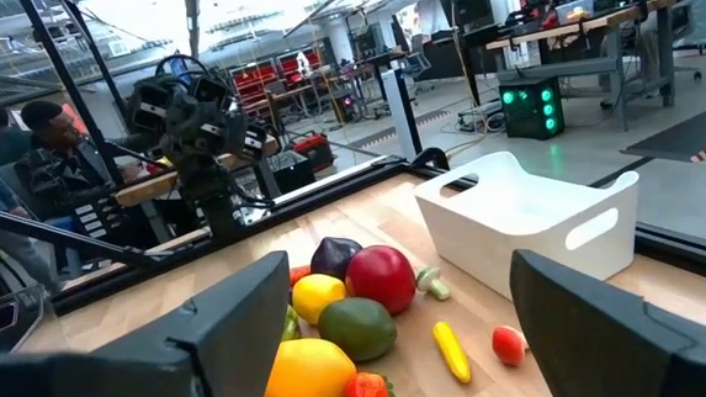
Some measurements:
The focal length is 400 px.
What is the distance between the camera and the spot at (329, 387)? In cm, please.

around 29.1 cm

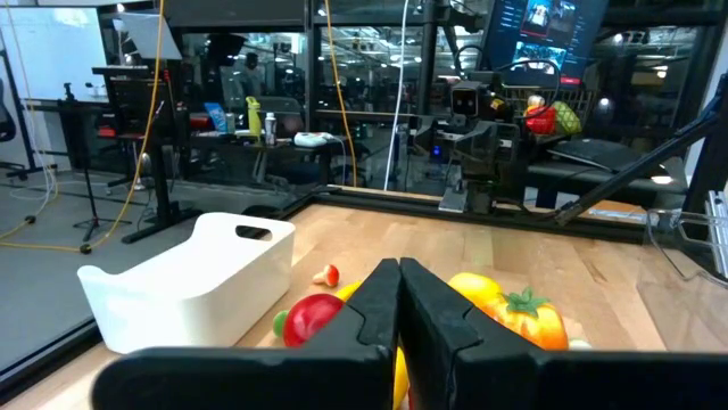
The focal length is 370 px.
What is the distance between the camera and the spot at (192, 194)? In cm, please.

around 335.2 cm

